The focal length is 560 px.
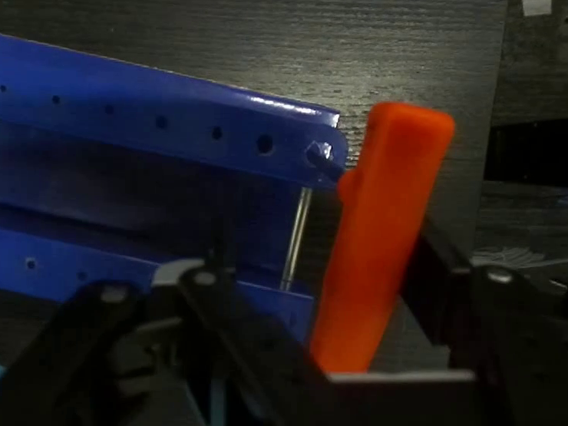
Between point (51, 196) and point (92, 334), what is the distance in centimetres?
20.4

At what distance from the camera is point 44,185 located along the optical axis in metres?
0.282

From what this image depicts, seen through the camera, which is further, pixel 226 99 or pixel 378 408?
pixel 226 99

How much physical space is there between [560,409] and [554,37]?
1.409 metres

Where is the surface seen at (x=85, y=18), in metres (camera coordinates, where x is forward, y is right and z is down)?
(0.301, -0.108, -0.106)

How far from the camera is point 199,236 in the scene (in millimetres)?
293

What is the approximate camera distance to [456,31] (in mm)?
314

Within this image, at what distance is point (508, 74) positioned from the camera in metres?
1.309

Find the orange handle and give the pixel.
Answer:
(381, 239)

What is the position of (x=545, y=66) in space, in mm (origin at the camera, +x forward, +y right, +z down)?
(1314, 569, -321)

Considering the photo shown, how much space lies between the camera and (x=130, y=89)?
0.767 ft

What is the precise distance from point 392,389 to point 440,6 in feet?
0.879

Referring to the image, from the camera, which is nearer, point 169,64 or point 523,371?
point 523,371

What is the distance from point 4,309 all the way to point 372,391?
276 mm

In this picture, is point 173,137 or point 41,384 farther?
point 173,137

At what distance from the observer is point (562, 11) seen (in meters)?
1.311

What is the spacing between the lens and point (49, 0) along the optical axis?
0.981 ft

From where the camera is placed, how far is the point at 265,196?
11.40 inches
